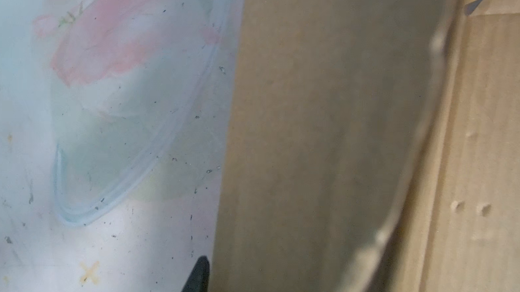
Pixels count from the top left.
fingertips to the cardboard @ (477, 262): 181 millimetres
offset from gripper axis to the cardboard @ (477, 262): right by 169 millimetres, then down by 53 millimetres
